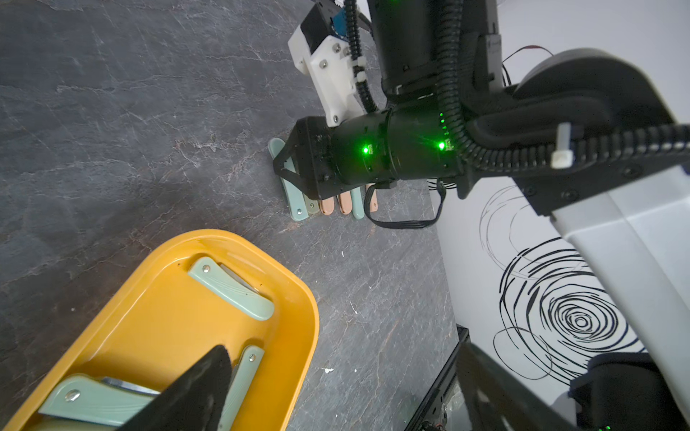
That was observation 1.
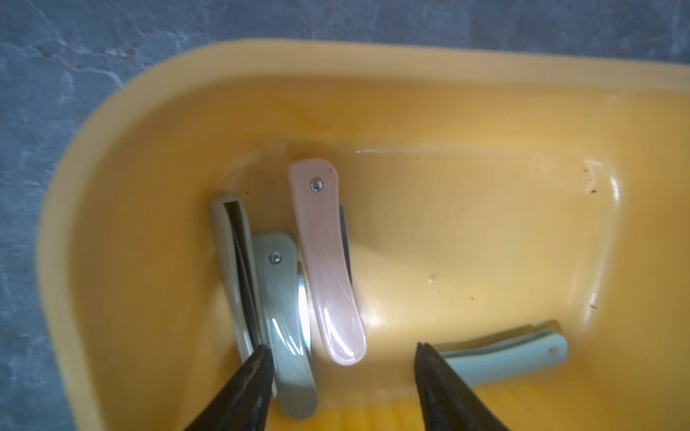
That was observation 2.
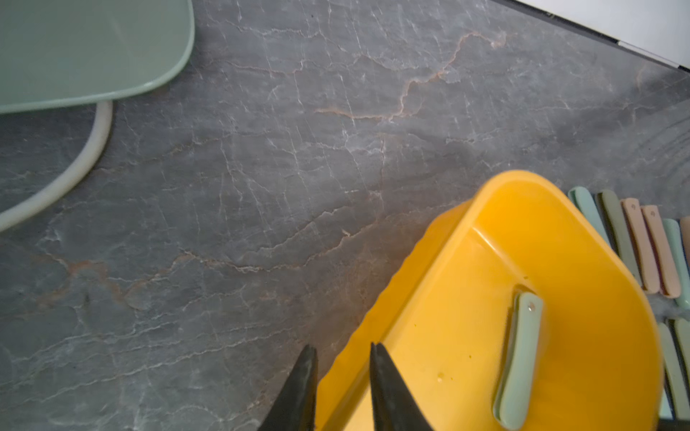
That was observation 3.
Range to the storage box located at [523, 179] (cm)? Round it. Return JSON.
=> {"estimate_cm": 15}
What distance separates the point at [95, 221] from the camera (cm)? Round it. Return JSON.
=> {"estimate_cm": 13}
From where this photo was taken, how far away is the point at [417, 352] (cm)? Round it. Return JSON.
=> {"estimate_cm": 17}
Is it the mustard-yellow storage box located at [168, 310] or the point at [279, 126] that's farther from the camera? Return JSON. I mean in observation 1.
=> {"estimate": "point at [279, 126]"}
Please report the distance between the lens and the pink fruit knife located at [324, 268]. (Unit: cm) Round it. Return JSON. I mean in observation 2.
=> {"estimate_cm": 11}
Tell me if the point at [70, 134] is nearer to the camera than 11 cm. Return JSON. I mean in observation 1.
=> {"estimate": false}
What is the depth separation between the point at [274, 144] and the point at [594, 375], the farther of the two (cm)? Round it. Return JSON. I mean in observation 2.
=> {"estimate_cm": 4}
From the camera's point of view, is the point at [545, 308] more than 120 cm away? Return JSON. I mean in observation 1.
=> {"estimate": false}
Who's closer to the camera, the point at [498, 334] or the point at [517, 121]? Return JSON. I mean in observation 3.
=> {"estimate": "point at [498, 334]"}
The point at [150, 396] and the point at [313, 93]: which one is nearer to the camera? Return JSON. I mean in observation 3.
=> {"estimate": "point at [150, 396]"}
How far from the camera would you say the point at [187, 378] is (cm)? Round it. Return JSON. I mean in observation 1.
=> {"estimate_cm": 7}
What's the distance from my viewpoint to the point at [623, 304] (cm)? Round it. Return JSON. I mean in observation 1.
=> {"estimate_cm": 15}
